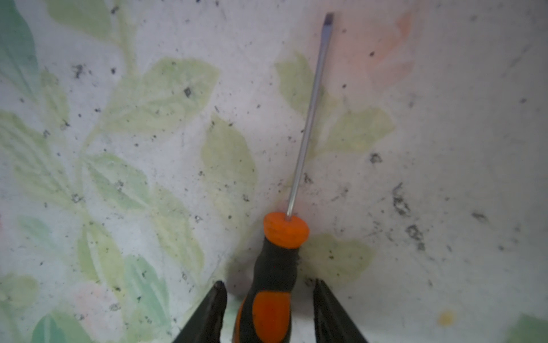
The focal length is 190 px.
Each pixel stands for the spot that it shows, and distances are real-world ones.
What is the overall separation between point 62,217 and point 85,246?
0.064 feet

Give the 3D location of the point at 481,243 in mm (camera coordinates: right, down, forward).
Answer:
(93, 26, 83)

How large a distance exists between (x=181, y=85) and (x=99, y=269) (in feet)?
0.35

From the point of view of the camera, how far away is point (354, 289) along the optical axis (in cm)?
9.4

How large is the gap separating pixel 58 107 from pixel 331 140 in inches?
5.13

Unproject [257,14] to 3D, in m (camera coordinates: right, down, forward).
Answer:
(-0.004, -0.061, 0.076)

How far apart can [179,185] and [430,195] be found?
0.11 metres

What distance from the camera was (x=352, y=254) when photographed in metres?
0.09

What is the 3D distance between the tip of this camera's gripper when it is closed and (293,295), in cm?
1.6

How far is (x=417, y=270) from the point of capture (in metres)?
0.09

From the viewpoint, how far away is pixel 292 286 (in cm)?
8.1

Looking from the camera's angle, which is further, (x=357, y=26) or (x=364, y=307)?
(x=364, y=307)

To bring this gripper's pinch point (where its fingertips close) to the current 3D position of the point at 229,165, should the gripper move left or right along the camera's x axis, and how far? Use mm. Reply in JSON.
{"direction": "left", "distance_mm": 17}

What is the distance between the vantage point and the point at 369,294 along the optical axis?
0.09 meters

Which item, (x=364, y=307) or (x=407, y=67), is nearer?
(x=407, y=67)

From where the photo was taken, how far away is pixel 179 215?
97 mm

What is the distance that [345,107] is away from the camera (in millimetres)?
79

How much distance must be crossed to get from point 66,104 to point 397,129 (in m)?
0.15

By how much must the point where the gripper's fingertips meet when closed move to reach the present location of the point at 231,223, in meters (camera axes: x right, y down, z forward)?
(-0.018, -0.029, 0.000)

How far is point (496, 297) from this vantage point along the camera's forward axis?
0.09m

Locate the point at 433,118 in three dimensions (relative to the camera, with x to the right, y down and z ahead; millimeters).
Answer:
(65, -22, 76)

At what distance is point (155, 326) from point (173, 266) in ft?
0.14

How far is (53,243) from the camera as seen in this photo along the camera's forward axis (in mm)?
109

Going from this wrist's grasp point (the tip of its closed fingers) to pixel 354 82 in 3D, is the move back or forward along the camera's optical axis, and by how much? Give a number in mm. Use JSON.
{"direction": "back", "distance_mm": 17}
